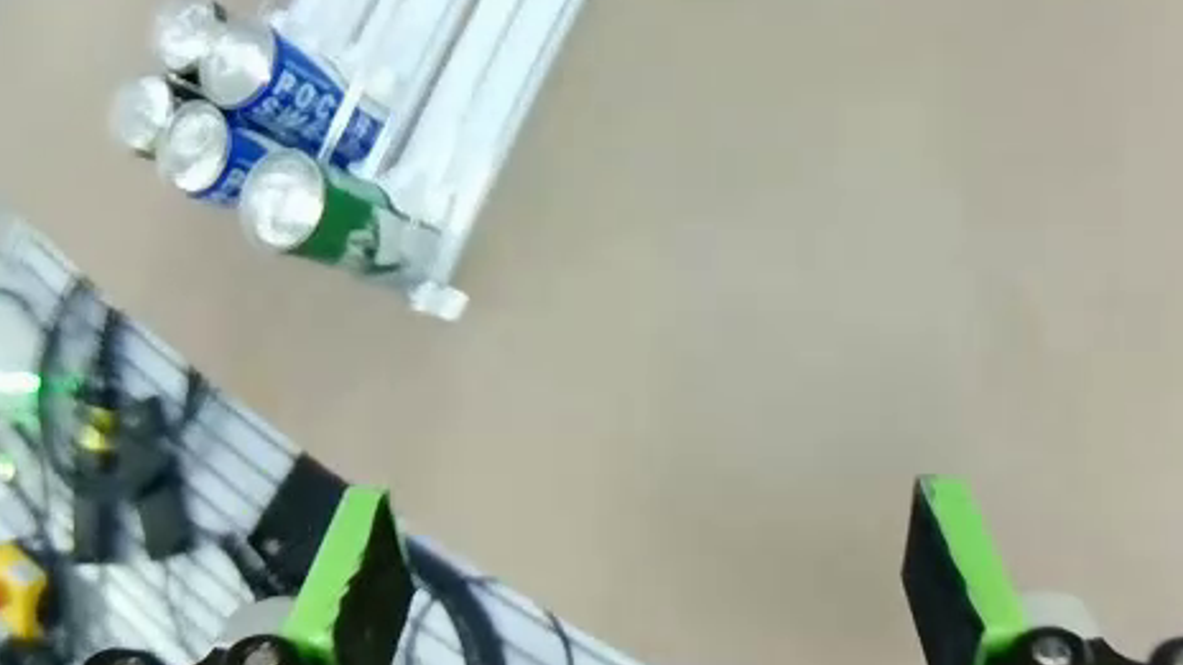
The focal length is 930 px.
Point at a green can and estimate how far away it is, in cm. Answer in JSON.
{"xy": [304, 207], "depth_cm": 43.6}
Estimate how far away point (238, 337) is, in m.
0.60
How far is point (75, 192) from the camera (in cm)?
66.3
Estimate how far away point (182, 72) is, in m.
0.51
